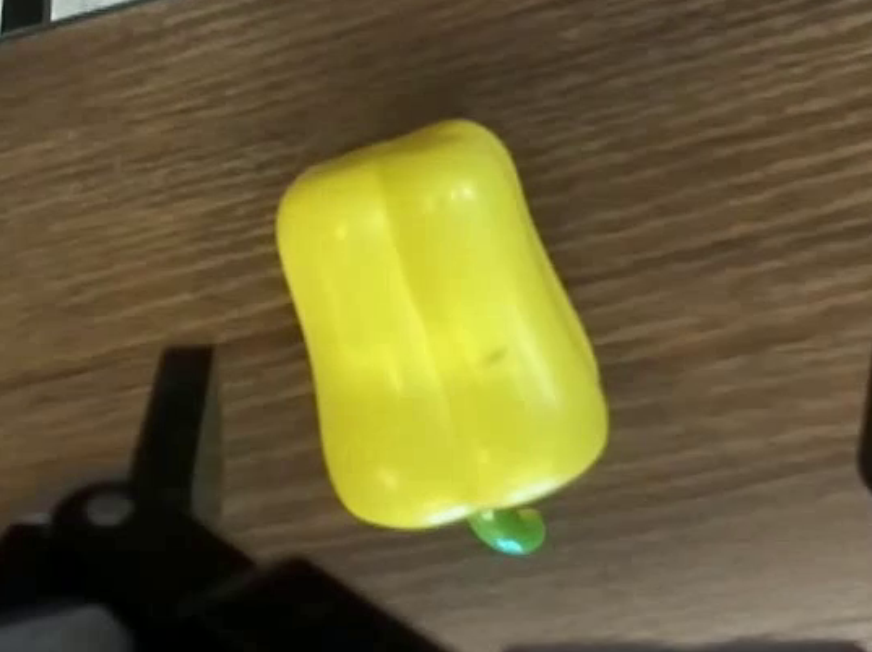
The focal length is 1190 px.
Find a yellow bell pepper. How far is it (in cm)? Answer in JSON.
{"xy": [445, 336], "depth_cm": 16.3}
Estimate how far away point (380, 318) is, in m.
0.164
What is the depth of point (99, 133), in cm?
20.4
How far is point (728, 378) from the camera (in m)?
0.211
